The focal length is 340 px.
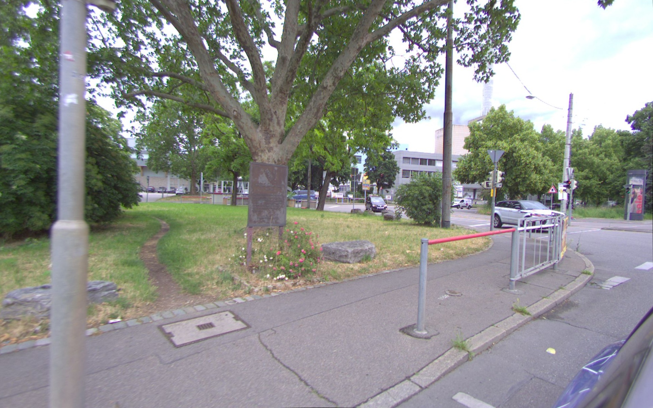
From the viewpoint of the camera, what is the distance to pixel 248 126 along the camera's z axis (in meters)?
9.06

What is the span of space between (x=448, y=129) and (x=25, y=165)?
14510 mm

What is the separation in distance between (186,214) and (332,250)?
15464mm

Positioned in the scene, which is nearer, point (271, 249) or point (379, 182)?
point (271, 249)

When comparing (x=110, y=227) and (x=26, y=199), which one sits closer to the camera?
(x=26, y=199)

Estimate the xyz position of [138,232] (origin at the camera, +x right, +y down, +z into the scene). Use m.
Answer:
(-5.84, 0.99, 10.75)

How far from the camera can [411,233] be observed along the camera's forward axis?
11251 mm

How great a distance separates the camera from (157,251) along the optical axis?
7570 mm

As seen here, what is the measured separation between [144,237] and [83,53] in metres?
8.62

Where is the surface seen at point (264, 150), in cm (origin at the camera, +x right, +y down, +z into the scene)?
(-160, -133, 930)

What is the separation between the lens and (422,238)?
9.86m

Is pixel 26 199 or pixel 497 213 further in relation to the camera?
pixel 497 213

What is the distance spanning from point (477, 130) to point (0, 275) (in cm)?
4769

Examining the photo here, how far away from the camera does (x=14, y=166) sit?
8067 mm

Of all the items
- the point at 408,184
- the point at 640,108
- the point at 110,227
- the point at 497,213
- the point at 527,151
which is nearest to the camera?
the point at 110,227

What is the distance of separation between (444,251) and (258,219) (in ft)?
15.4

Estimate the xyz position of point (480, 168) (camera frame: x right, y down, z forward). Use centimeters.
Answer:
(2013, -386, 4302)

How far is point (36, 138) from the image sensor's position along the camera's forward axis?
352 inches

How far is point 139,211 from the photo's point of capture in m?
21.0

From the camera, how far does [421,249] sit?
814cm

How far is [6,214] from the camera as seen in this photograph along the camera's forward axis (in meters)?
8.42

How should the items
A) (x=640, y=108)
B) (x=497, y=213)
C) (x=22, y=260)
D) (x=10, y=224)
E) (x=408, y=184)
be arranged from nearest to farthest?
(x=22, y=260), (x=10, y=224), (x=408, y=184), (x=497, y=213), (x=640, y=108)

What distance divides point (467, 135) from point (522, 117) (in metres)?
6.73
